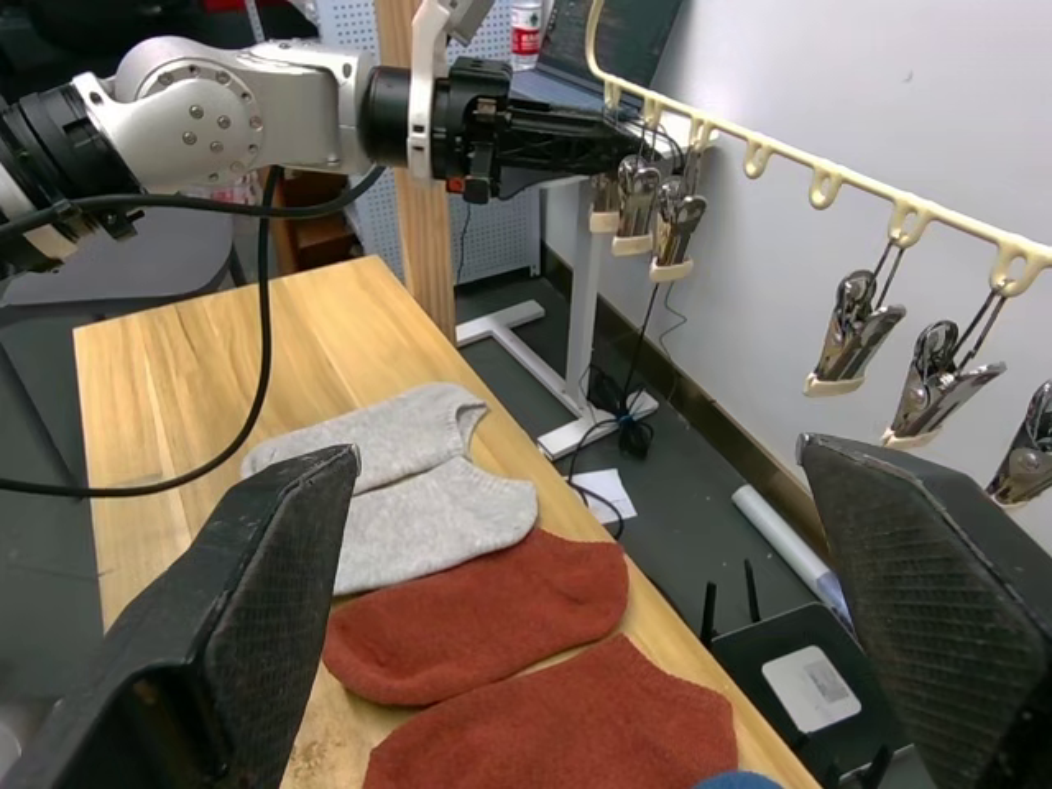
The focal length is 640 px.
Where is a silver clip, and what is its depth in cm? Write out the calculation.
Location: (941, 385)
Opposite edges: (917, 341), (970, 398)
Apparent span = sqrt((970 - 917)^2 + (398 - 341)^2) = 78 px
Actual span: about 2.5 cm
Distance from the camera = focal length * actual span / apparent span = 640 * 2.5 / 78 = 20.5 cm
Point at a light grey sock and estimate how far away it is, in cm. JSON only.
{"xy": [418, 526], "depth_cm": 41.0}
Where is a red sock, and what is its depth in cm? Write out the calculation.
Location: (429, 640)
Opposite edges: (336, 675), (624, 563)
Apparent span = sqrt((624 - 336)^2 + (675 - 563)^2) = 309 px
Actual span: about 17.2 cm
Distance from the camera = focal length * actual span / apparent span = 640 * 17.2 / 309 = 35.6 cm
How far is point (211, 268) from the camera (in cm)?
105.9
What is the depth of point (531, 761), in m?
0.303
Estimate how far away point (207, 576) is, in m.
0.065
